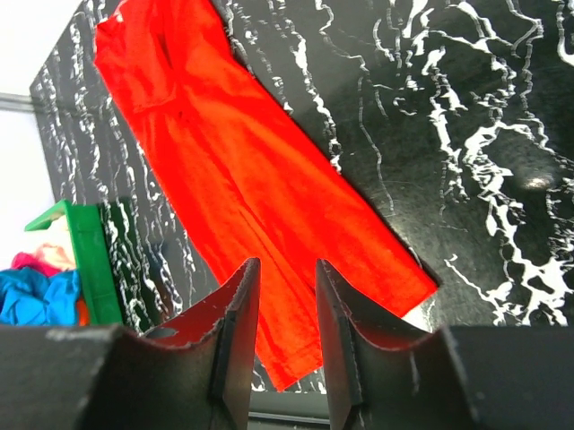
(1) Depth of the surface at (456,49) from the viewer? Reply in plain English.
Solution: The z-distance from the camera to the surface at (456,49) is 27.7 cm.
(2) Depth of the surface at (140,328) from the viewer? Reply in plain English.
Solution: The z-distance from the camera to the surface at (140,328) is 62.8 cm.
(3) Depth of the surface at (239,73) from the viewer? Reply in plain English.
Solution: The z-distance from the camera to the surface at (239,73) is 40.6 cm.
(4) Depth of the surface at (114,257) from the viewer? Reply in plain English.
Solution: The z-distance from the camera to the surface at (114,257) is 65.8 cm.
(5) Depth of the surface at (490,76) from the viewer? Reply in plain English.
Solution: The z-distance from the camera to the surface at (490,76) is 26.5 cm.
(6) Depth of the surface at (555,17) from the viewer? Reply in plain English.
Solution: The z-distance from the camera to the surface at (555,17) is 23.9 cm.
